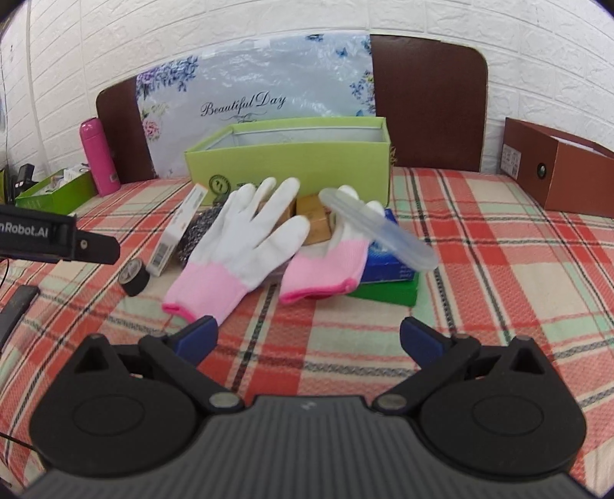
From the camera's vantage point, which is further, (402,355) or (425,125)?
(425,125)

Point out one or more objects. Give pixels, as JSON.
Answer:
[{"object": "clear plastic case", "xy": [380, 230]}]

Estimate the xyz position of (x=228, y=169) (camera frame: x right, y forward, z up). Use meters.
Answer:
(-0.106, 0.361, 0.106)

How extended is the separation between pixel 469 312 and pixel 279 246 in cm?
17.1

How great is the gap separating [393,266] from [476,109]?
39.5 centimetres

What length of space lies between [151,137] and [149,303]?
0.447 meters

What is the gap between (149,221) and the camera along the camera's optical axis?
39.0 cm

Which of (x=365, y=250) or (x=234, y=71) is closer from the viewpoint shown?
(x=365, y=250)

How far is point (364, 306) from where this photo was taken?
0.751ft

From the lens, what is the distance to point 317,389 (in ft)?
0.560

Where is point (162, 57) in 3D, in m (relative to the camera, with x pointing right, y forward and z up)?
(-0.306, 0.438, 0.403)

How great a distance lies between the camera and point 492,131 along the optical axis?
428 mm

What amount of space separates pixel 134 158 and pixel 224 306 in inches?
21.61

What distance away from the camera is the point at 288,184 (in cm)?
27.2

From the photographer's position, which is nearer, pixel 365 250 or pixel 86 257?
pixel 86 257

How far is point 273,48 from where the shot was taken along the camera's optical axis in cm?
40.0

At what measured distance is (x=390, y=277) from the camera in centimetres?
21.6

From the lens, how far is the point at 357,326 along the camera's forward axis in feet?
0.699
